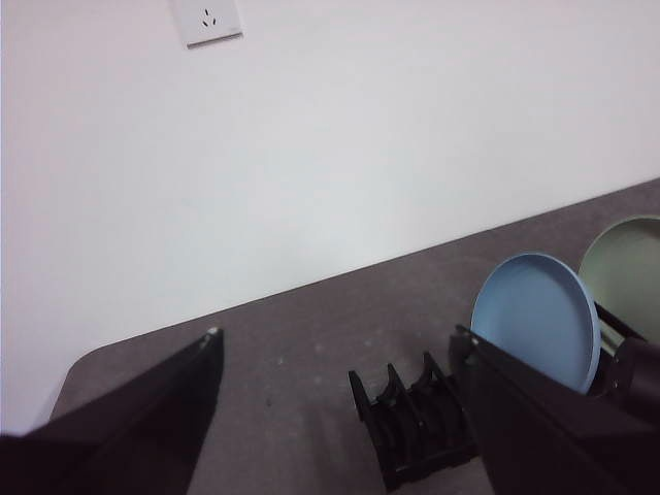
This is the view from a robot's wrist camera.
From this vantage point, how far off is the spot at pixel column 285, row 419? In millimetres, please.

648

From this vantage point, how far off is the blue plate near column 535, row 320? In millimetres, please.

576

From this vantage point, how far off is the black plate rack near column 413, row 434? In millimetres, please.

564

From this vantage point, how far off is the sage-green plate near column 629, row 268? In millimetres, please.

614

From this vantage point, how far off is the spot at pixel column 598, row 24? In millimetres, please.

867

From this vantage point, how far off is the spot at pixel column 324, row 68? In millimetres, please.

789

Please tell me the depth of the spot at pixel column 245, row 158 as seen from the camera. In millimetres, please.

816

